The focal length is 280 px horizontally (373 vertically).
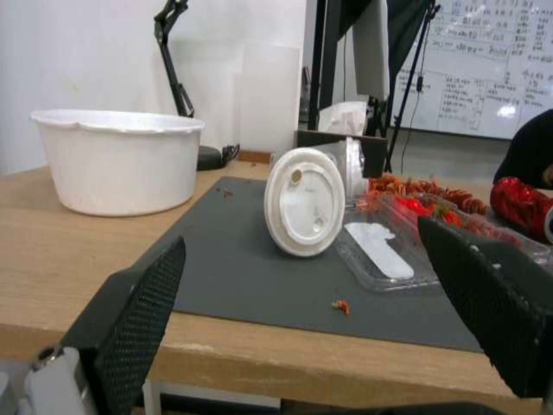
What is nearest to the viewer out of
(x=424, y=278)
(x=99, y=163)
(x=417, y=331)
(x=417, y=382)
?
(x=417, y=382)

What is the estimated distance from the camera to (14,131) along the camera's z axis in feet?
2.77

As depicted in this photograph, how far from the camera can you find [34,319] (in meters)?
0.20

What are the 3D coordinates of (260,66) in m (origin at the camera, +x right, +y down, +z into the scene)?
(-0.039, -0.277, 0.724)

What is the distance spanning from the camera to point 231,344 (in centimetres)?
19.7

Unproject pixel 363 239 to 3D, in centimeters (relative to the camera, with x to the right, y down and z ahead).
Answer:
(11.3, 2.9, 35.9)

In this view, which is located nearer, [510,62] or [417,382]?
[417,382]

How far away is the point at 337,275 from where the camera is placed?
0.28 meters

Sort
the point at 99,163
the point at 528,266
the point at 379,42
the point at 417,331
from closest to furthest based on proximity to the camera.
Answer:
the point at 528,266 < the point at 417,331 < the point at 99,163 < the point at 379,42

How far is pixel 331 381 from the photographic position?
7.27 inches

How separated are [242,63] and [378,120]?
1551 millimetres

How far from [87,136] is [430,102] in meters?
2.61

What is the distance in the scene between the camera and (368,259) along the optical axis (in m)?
0.32

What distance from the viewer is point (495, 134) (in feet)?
7.85

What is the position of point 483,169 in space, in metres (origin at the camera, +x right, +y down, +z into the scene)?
(1.954, -0.278, 2.602)

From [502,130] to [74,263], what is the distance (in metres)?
3.06

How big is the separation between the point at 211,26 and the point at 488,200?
73.9 cm

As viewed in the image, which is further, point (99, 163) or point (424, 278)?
point (99, 163)

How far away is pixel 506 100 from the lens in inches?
91.26

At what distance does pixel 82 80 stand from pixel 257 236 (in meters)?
0.76

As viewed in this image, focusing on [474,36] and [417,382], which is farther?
[474,36]

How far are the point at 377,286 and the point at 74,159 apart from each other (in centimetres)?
36.3

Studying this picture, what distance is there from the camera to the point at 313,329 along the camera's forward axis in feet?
0.71
